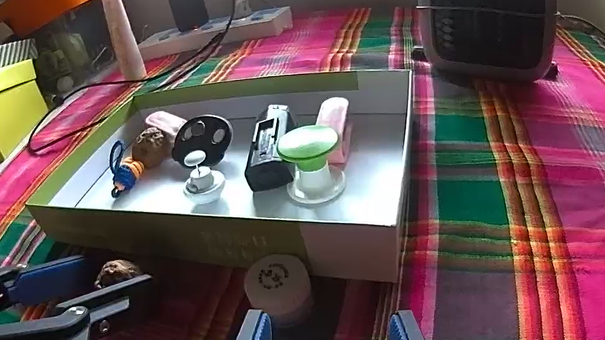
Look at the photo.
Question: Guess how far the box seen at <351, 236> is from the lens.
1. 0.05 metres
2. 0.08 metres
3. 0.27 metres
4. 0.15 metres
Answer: 4

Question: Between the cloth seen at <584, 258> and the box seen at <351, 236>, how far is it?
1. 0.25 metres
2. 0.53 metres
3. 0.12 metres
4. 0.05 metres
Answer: 3

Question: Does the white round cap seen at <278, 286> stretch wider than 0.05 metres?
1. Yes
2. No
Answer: 2

